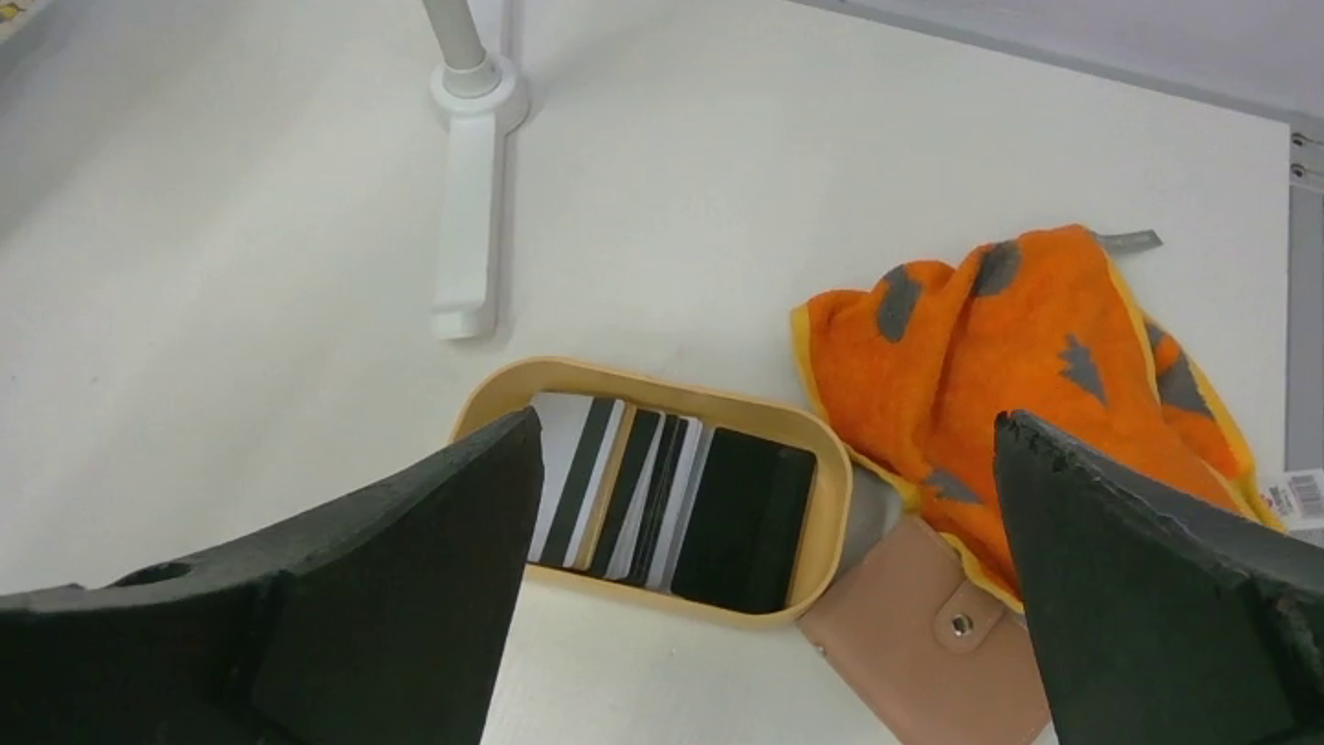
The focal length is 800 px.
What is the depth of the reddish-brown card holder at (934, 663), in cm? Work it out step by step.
Physical span ≈ 7.4 cm
Opposite edges: (878, 717), (1002, 605)
Span in the image = √((1002 − 878)² + (717 − 605)²) = 167 px
Depth = focal length × physical span ÷ span in the image = 800 × 7.4 ÷ 167 = 35.4 cm
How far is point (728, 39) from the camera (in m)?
0.56
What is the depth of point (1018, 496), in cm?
13.4
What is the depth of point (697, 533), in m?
0.38
